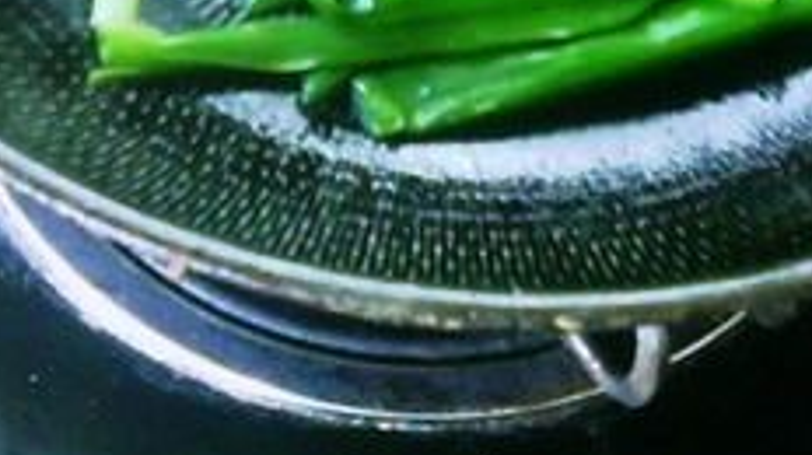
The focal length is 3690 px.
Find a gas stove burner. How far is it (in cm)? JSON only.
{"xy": [330, 344], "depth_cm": 70.2}
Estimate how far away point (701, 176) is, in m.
0.679
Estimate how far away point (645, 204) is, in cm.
67.4
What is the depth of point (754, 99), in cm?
69.2
